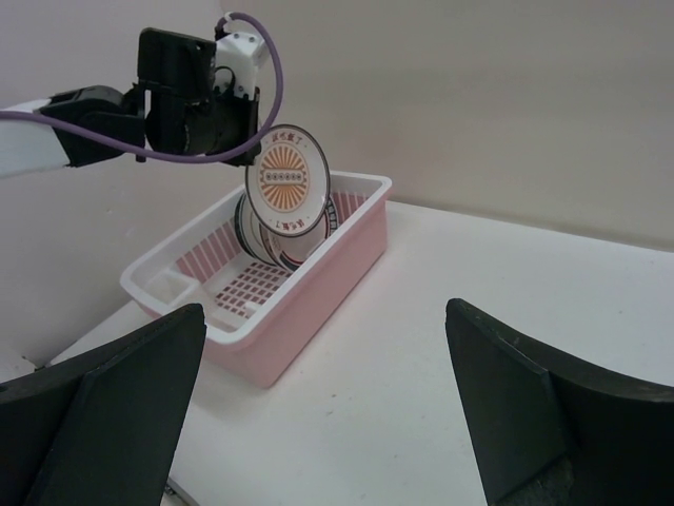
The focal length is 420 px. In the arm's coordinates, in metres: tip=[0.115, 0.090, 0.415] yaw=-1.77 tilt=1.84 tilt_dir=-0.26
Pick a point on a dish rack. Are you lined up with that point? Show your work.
Dish rack: pixel (263, 310)
Going straight down, the gripper lands: below the image
Gap right in the image ≈ -0.144 m
Gap up in the image ≈ 0.295 m
Image right, in the arm's axes = (cos(yaw), sin(yaw)) = (cos(-1.77), sin(-1.77)) = (-0.198, -0.980)
Image up, in the arm's axes = (-sin(yaw), cos(yaw)) = (0.980, -0.198)
Move = gap right × image right + gap up × image up = -0.144 × (-0.198, -0.980) + 0.295 × (0.980, -0.198) = (0.318, 0.083) m
Target = tip + move = (0.115, 0.090) + (0.318, 0.083) = (0.433, 0.173) m
Length of the move = √(0.318² + 0.083²) = 0.329 m
Lined up (within 0.02 m)? 0.329 ≥ 0.02, so no
